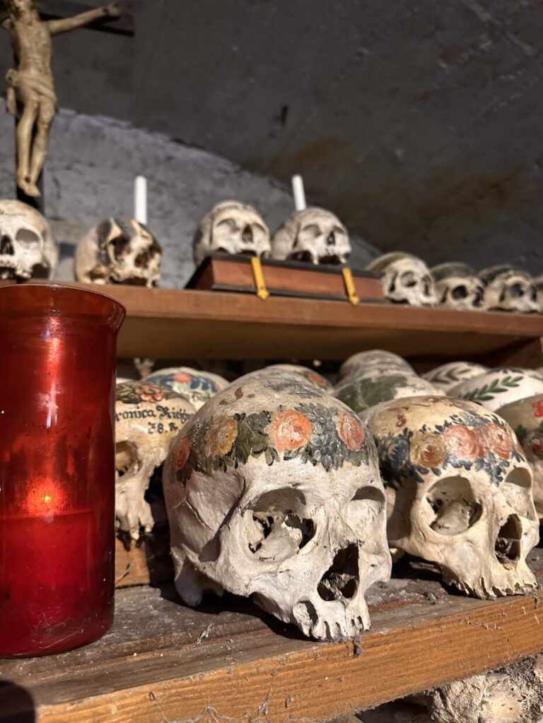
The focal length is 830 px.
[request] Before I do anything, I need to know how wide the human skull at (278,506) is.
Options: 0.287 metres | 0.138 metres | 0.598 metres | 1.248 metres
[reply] 0.138 metres
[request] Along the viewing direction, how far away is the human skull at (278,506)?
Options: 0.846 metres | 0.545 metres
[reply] 0.545 metres
